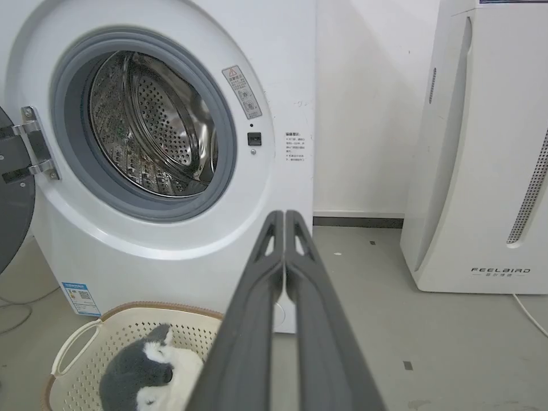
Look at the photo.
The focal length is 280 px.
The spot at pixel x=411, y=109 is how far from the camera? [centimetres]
85.2
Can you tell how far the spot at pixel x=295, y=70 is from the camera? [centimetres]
38.8
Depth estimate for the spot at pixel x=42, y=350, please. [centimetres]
67.6
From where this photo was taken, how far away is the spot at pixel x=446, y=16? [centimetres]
55.6
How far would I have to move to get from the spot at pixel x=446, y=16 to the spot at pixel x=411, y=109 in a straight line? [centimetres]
31.9
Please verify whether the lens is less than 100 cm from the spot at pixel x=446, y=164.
Yes
